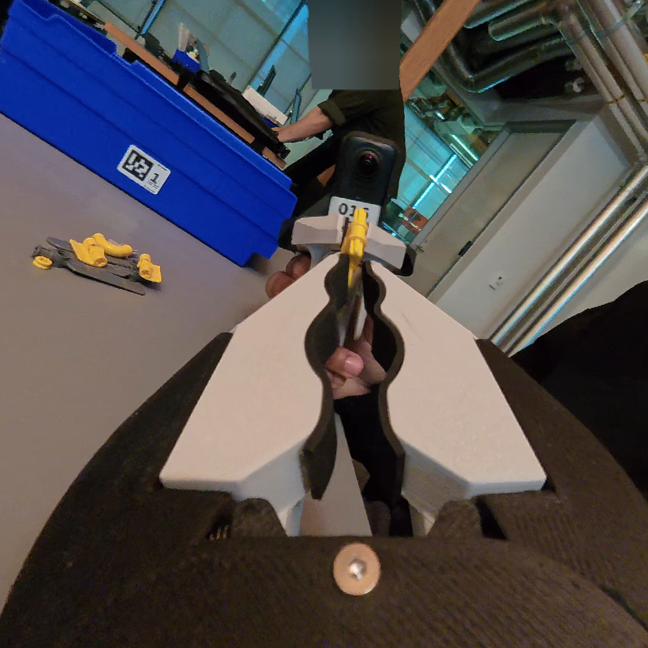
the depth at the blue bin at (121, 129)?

38.4 centimetres.

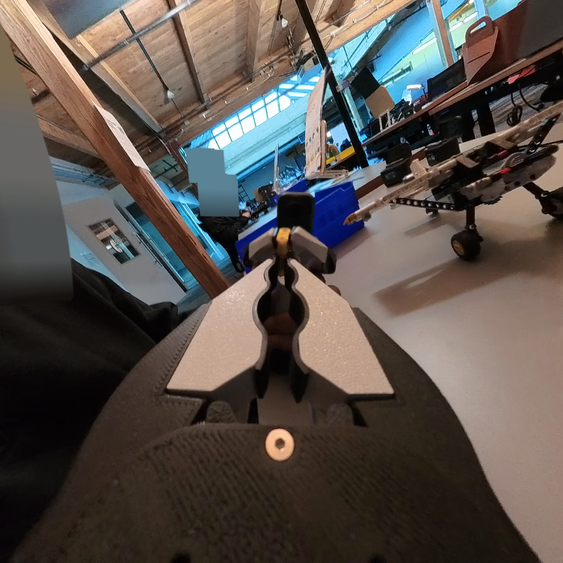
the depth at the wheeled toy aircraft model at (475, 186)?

22.2 centimetres.

